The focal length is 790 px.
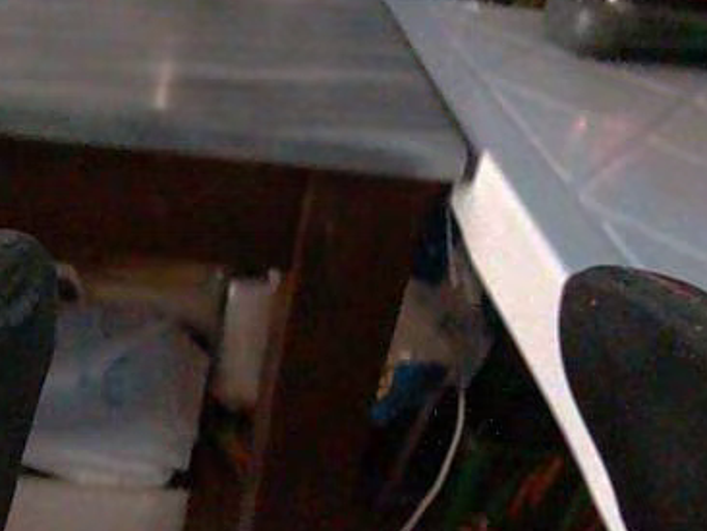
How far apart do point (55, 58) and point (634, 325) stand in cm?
34.4

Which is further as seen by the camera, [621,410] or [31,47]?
[31,47]

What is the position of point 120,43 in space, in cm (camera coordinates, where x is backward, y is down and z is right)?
(-40.1, -11.9, -12.4)

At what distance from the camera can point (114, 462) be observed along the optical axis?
0.780 meters

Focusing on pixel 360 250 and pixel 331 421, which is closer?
pixel 360 250

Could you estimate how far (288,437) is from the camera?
462 millimetres

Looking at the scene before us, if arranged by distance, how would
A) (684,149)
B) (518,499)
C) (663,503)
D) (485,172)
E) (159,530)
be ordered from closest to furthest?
1. (663,503)
2. (485,172)
3. (684,149)
4. (159,530)
5. (518,499)

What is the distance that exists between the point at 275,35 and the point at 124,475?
0.521 m

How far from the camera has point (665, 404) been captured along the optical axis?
3.33 inches

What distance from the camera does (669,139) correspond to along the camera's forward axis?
0.418m

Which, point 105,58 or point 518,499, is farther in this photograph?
point 518,499

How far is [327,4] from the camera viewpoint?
53.8 centimetres

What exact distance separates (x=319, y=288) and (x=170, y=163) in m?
0.108

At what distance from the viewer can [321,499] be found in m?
0.488

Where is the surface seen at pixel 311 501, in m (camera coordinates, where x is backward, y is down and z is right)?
(-0.489, 0.145, -0.026)

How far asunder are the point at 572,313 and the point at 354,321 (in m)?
0.316

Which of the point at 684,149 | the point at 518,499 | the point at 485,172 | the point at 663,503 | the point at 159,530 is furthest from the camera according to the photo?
the point at 518,499

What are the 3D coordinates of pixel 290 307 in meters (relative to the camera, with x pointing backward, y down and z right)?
(-0.418, 0.022, -0.034)

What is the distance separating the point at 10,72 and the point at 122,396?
1.768ft

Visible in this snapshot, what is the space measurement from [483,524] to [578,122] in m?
0.721

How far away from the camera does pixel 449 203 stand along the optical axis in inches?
15.28

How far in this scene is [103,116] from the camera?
0.325 metres

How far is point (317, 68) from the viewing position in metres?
0.417
